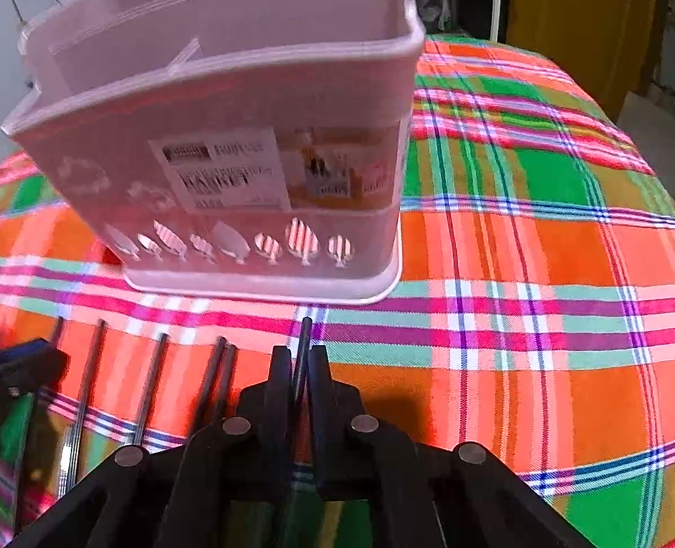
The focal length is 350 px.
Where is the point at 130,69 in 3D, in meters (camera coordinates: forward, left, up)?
(0.101, 0.079, 0.081)

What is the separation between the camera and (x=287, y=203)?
10.9 centimetres

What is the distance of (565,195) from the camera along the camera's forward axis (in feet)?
0.562

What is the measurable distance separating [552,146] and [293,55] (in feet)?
0.678

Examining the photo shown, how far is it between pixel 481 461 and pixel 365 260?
0.088m

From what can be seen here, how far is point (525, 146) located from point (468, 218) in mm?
80

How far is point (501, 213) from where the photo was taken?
170 millimetres

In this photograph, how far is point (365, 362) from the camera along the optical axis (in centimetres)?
13.6

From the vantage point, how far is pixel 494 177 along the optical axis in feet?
0.596

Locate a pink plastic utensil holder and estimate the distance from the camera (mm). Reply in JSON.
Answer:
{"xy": [241, 117], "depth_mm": 78}

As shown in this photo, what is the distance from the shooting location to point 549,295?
142 millimetres

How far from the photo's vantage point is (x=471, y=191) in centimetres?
17.9

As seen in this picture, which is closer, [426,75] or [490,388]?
[490,388]

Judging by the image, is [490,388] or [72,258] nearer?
[490,388]

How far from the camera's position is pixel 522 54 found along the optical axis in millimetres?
328

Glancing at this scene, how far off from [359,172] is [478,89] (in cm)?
21.0

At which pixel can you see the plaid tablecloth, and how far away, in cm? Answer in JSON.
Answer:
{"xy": [550, 259], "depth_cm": 15.3}

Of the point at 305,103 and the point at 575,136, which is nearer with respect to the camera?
the point at 305,103

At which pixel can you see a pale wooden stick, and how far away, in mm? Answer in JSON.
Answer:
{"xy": [323, 539], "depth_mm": 98}

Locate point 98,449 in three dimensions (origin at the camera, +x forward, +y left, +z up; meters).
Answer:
(0.115, 0.106, -0.082)
